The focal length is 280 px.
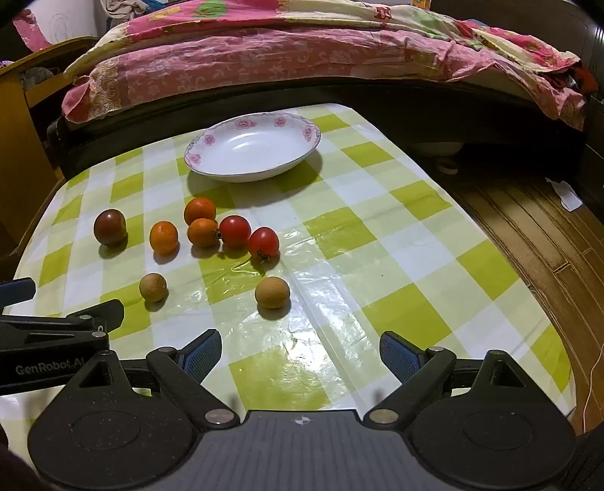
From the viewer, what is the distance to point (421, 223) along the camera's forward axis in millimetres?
269

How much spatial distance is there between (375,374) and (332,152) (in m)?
0.293

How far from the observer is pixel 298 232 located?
0.271 metres

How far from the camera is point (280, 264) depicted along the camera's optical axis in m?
0.247

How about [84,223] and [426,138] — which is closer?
[84,223]

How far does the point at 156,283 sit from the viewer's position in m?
0.214

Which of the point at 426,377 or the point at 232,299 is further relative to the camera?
the point at 232,299

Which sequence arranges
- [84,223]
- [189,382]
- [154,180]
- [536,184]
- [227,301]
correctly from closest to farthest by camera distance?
[189,382], [227,301], [84,223], [154,180], [536,184]

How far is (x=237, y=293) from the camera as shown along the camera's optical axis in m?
0.229

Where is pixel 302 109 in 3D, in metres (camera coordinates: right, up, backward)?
(-0.001, 0.278, -0.441)

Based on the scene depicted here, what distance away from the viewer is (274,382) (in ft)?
0.591

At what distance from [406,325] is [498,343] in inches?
3.29

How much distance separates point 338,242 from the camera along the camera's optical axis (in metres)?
0.260

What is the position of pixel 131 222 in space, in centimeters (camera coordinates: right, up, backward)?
(-20.9, 5.4, -29.0)

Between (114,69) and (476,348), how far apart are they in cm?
63.4

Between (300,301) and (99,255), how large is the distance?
23.5 centimetres

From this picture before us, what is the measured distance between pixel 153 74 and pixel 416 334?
0.524 m

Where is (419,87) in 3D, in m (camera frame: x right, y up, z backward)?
(0.249, 0.384, -0.473)

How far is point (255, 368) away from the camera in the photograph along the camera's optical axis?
0.187 metres

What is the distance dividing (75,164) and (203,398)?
0.553 metres

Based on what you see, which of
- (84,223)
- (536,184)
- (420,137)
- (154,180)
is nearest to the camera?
(84,223)

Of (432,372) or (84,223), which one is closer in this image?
(432,372)

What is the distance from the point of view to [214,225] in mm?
253
